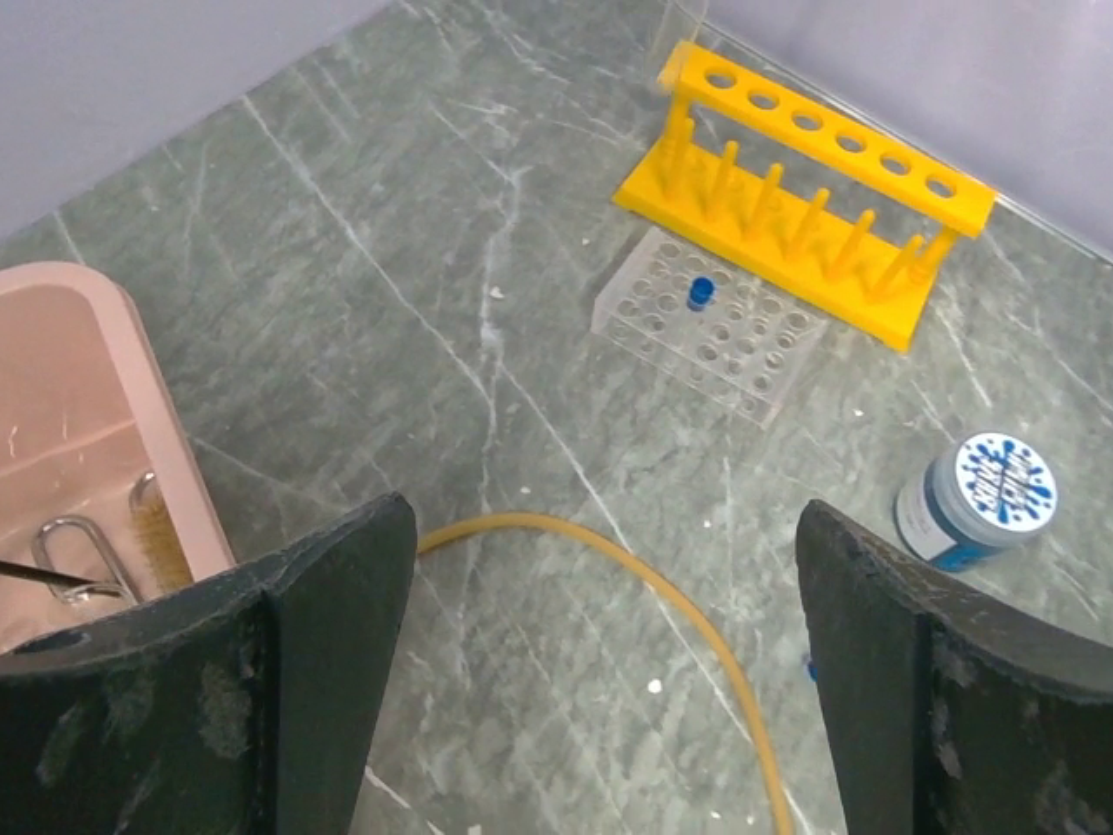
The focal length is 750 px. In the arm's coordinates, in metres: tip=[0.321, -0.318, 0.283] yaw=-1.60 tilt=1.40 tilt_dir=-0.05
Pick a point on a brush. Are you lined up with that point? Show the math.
Brush: at (146, 512)
Going straight down, the gripper lands at: (550, 714)
Offset right in the picture ≈ -0.221 m
Offset up in the picture ≈ 0.092 m
Picture right, in the arm's axes = (cos(yaw), sin(yaw)) = (cos(-1.60), sin(-1.60)) = (-0.029, -1.000)
Picture up, in the arm's axes = (-sin(yaw), cos(yaw)) = (1.000, -0.029)
Move = offset right * picture right + offset up * picture up = -0.221 * (-0.029, -1.000) + 0.092 * (1.000, -0.029) = (0.098, 0.218) m
Goal = tip + move = (0.321, -0.318) + (0.098, 0.218) = (0.419, -0.100) m
Length of the move = sqrt(0.098^2 + 0.218^2) = 0.239 m
Lined up (within 0.02 m)? 0.239 >= 0.02, so no
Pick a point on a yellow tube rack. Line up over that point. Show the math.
Yellow tube rack: at (818, 253)
Going straight down, the gripper lands at: (550, 714)
Offset right in the picture ≈ 0.169 m
Offset up in the picture ≈ 0.312 m
Picture right, in the arm's axes = (cos(yaw), sin(yaw)) = (cos(-1.60), sin(-1.60)) = (-0.029, -1.000)
Picture up, in the arm's axes = (-sin(yaw), cos(yaw)) = (1.000, -0.029)
Move = offset right * picture right + offset up * picture up = 0.169 * (-0.029, -1.000) + 0.312 * (1.000, -0.029) = (0.307, -0.178) m
Goal = tip + move = (0.321, -0.318) + (0.307, -0.178) = (0.628, -0.496) m
Length of the move = sqrt(0.307^2 + (-0.178)^2) = 0.355 m
Already lined up (within 0.02 m)? 0.355 >= 0.02, so no
